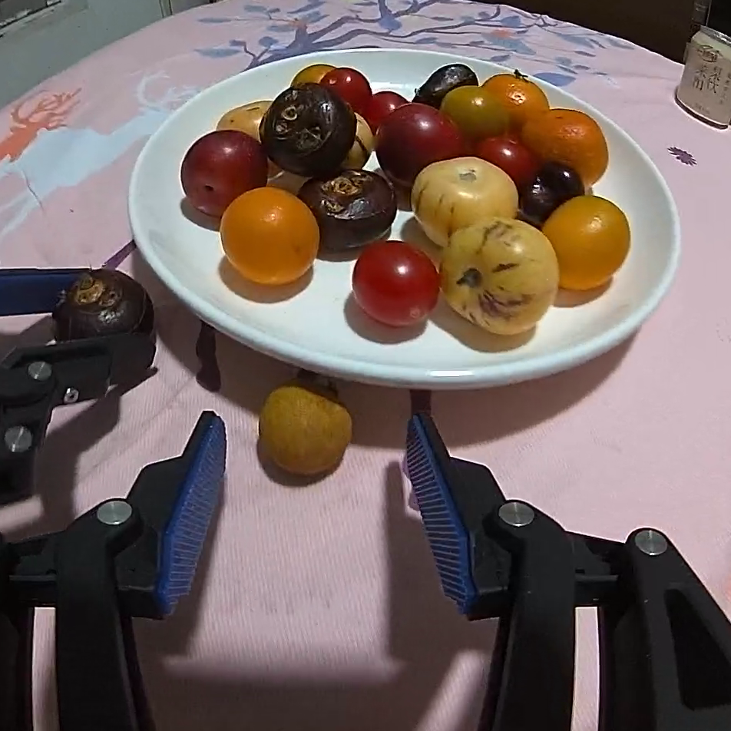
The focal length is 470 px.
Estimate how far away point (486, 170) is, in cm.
17.7
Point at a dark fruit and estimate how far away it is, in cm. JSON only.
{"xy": [308, 128], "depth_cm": 18.1}
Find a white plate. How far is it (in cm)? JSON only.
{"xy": [312, 325], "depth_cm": 17.1}
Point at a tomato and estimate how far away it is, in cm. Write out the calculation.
Position in the image: (393, 274)
Endpoints: (352, 283), (439, 283)
Size in pixels = 439 - 352 = 87 px
Real size ≈ 2.9 cm
Depth = focal length · real size / size in pixels = 470 · 2.9 / 87 = 15.7 cm
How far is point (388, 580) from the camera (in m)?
0.12
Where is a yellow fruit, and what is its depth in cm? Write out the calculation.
Position in the image: (304, 419)
Endpoints: (279, 387), (329, 470)
Size in pixels = √((329 - 279)² + (470 - 387)²) = 97 px
Real size ≈ 2.8 cm
Depth = focal length · real size / size in pixels = 470 · 2.8 / 97 = 13.6 cm
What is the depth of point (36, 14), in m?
1.00
